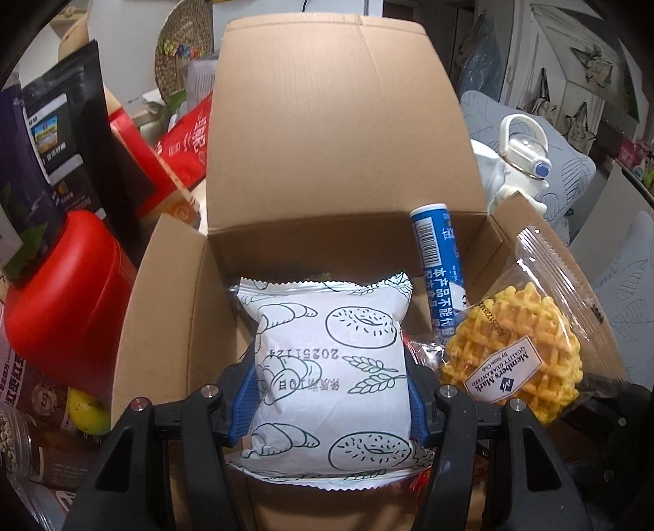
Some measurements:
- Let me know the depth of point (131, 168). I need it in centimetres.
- 12.7 cm.
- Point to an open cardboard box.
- (327, 135)
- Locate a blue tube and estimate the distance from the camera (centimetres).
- (440, 262), 15.0 cm
